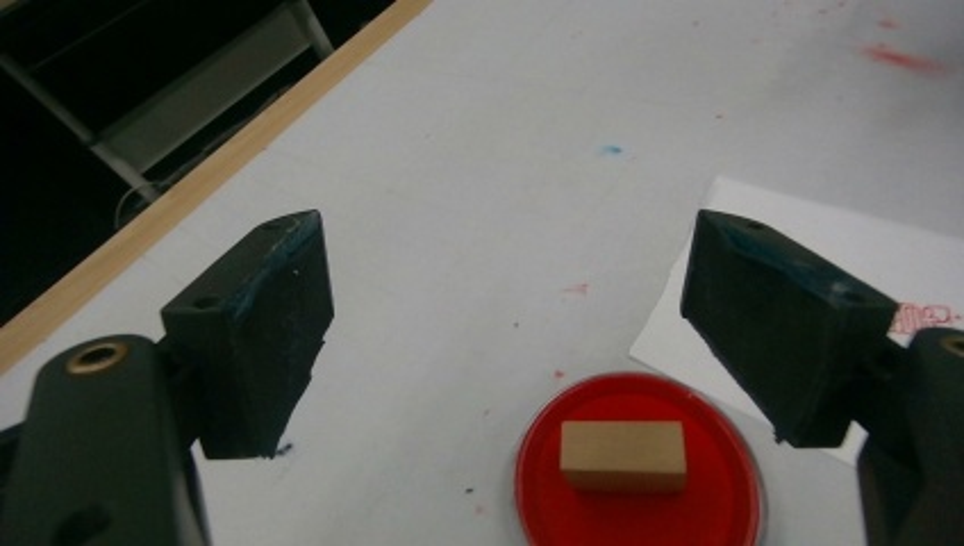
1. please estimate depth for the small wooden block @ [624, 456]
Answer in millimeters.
~143 millimeters.
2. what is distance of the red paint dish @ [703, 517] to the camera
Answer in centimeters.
~14.9 centimeters.
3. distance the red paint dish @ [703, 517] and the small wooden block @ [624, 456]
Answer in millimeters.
~34 millimeters.
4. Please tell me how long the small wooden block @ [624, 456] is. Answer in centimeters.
~3.5 centimeters.
